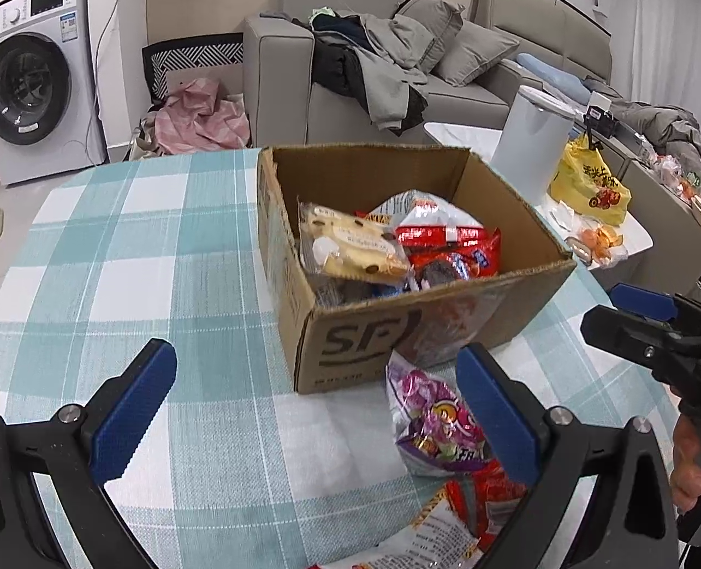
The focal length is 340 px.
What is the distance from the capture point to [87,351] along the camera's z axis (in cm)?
20.1

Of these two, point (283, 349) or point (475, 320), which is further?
point (283, 349)

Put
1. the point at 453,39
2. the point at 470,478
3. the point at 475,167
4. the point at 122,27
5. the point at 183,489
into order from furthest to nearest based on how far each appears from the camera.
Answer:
the point at 453,39, the point at 122,27, the point at 475,167, the point at 470,478, the point at 183,489

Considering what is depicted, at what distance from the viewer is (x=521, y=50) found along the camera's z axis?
1.645 m

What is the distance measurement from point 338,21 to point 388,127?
0.581m

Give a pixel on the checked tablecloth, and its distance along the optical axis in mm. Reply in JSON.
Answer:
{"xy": [134, 242], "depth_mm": 283}

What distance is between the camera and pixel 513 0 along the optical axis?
4.553 feet

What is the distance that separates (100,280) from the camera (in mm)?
247

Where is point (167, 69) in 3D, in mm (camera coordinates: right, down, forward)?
(-916, -1084, 1261)

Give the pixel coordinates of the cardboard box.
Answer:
(413, 286)

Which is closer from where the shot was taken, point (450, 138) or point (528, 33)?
point (450, 138)

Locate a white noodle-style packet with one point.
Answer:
(413, 564)

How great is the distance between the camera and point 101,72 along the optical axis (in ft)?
2.653

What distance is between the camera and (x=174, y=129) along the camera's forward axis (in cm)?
118.7

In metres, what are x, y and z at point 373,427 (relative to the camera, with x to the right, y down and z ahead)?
(0.017, 0.098, 0.215)

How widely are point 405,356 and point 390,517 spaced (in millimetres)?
109

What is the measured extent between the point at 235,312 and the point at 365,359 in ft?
0.387

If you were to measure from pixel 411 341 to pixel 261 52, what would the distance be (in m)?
1.026

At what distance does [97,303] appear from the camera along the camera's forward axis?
0.231 meters

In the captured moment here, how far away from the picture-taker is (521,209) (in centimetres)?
24.6
